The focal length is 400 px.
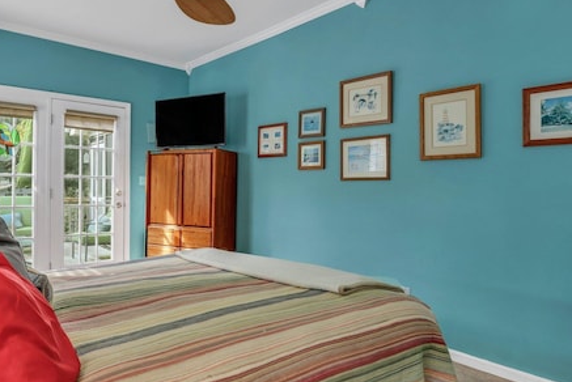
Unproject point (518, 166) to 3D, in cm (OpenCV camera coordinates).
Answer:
(137, -15, 252)

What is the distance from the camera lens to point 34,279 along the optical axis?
4.52ft

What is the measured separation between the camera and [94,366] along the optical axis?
979 millimetres

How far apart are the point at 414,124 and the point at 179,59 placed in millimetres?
3134

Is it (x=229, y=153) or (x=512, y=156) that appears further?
(x=229, y=153)

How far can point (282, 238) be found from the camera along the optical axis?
3.93 meters

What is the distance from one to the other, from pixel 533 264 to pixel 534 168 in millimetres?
561

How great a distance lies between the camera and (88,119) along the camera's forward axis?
4183 mm

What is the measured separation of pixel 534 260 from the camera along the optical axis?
2.46 metres

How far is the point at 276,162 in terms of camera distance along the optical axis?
400 centimetres

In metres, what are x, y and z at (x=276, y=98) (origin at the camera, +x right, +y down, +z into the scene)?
(-0.11, -0.93, 3.98)

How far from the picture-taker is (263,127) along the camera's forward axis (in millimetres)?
4092

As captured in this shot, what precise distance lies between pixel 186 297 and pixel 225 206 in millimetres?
2576

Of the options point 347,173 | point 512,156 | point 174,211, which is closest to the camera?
point 512,156

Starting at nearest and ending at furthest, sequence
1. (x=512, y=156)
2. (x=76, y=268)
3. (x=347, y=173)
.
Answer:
(x=76, y=268) → (x=512, y=156) → (x=347, y=173)

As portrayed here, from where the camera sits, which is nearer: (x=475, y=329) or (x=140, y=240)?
(x=475, y=329)

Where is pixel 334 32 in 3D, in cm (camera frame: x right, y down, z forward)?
(41, -138, 347)

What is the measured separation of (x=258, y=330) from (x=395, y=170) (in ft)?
6.81

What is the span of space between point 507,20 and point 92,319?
9.16 feet

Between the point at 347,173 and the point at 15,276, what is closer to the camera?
the point at 15,276

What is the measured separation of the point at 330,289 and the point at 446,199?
1.42 m

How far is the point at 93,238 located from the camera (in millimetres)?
4308

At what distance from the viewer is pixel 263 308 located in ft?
5.00
